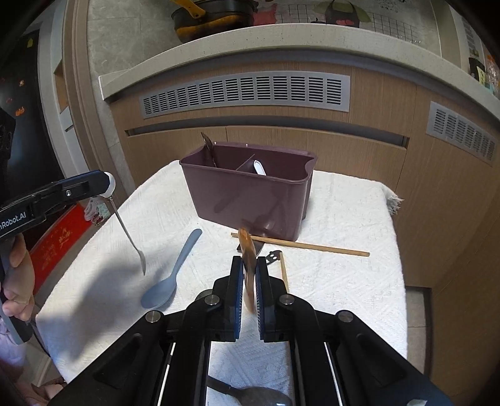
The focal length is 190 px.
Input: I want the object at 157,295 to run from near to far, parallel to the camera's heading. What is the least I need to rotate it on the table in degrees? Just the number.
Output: 25
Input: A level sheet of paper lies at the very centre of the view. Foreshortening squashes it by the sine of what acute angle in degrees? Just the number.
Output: 37
